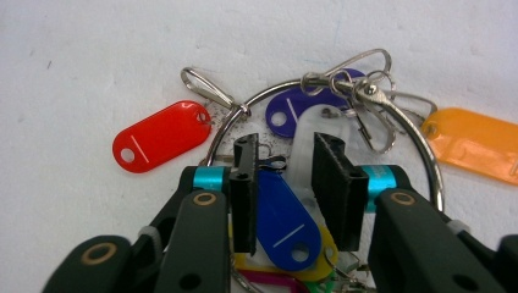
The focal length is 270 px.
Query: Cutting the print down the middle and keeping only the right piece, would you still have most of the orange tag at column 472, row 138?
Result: Yes.
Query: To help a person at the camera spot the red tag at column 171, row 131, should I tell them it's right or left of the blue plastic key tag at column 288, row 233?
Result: Left.
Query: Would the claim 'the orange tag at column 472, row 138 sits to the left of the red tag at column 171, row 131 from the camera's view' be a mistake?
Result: Yes.
